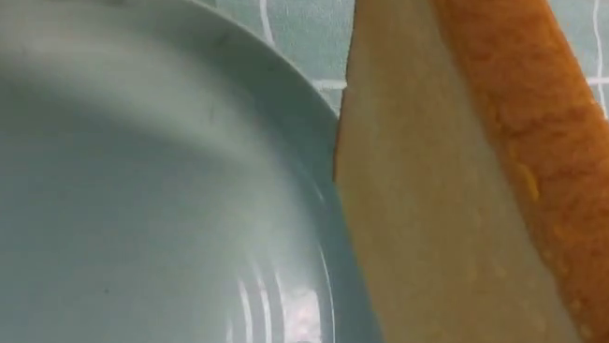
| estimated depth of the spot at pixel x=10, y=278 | 202mm |
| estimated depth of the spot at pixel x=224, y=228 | 247mm |
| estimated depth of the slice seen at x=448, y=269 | 152mm |
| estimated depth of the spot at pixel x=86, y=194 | 219mm |
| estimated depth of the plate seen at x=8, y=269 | 202mm |
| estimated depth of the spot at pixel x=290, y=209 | 256mm |
